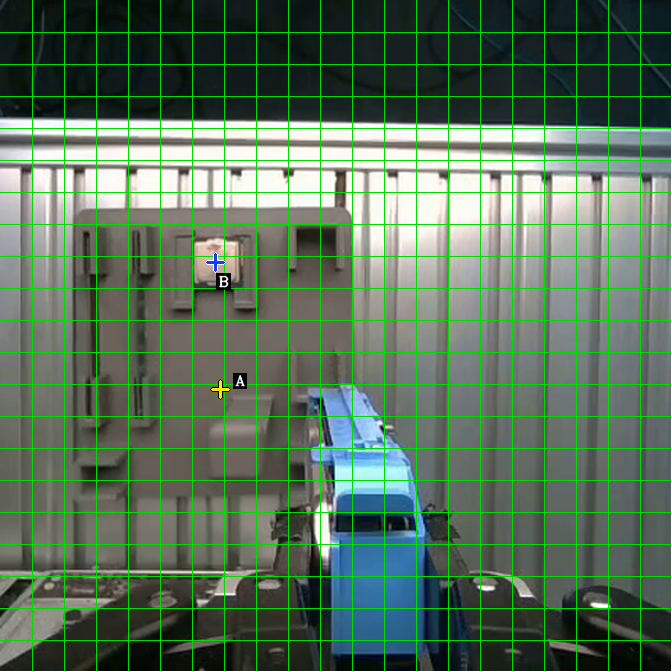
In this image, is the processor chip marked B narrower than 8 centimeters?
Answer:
Yes
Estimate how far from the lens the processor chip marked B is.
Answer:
45.1 centimeters
